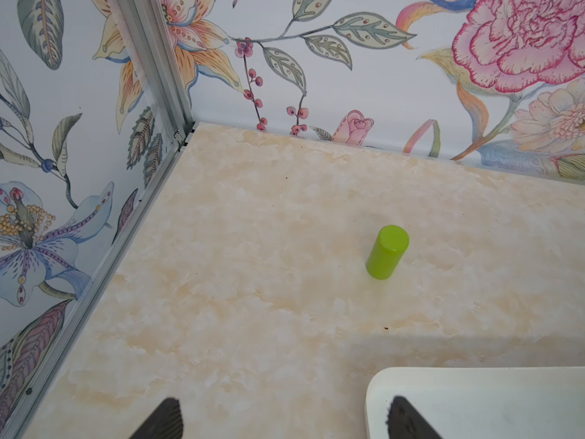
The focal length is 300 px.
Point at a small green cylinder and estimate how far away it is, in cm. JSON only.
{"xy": [393, 239], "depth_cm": 28.9}
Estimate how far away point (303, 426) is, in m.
0.261
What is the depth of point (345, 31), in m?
0.351
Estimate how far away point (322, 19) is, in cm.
34.7
